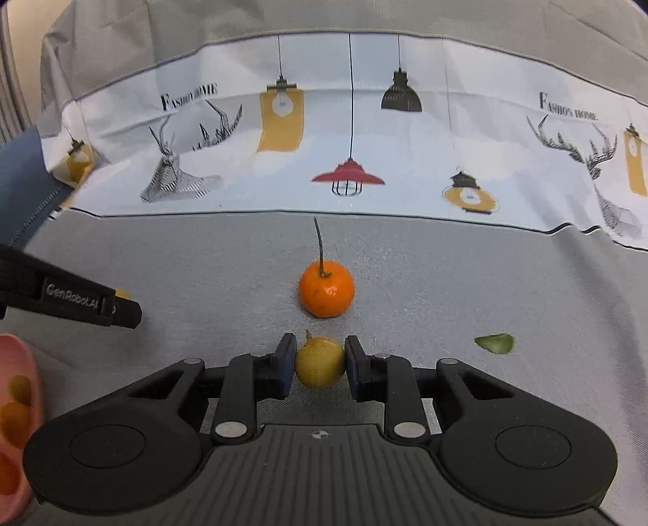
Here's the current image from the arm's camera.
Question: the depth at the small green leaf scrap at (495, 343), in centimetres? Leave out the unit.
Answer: 17.9

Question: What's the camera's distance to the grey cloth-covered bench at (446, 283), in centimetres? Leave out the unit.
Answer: 21.9

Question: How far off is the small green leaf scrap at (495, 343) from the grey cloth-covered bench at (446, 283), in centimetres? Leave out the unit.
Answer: 6.1

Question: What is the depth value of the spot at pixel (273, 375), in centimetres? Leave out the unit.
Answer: 9.3

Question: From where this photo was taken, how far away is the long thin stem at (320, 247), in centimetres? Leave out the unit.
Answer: 25.3

